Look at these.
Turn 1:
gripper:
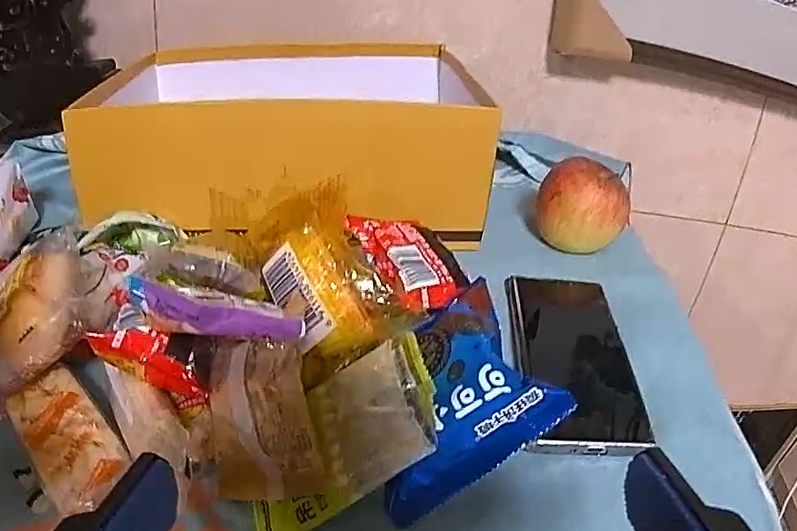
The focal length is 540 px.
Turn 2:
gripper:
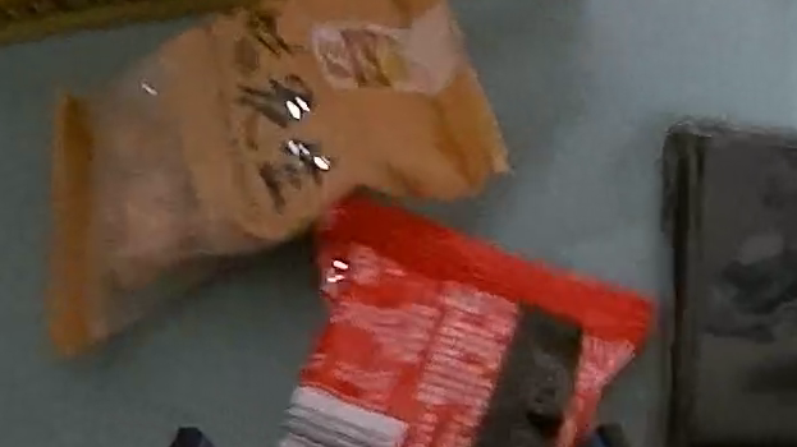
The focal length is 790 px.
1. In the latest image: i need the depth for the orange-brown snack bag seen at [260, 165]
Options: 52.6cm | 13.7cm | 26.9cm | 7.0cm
13.7cm
